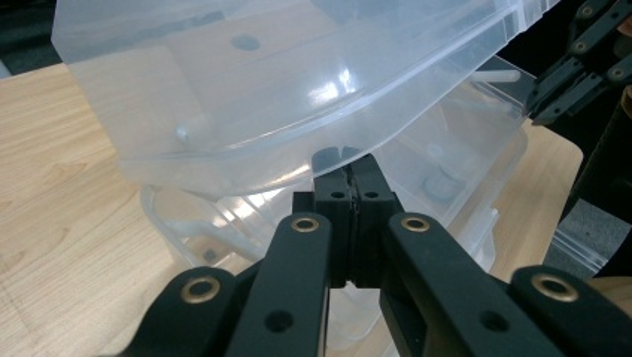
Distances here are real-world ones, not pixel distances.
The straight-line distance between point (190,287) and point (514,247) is 15.3 inches.
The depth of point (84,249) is 10.9 inches.
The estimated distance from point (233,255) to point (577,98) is 11.3 inches.
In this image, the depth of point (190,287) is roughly 2.4 inches.
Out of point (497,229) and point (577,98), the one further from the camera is point (497,229).
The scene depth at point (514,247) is 14.0 inches.
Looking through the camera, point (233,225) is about 11.8 inches away.
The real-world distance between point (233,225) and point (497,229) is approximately 11.5 inches.
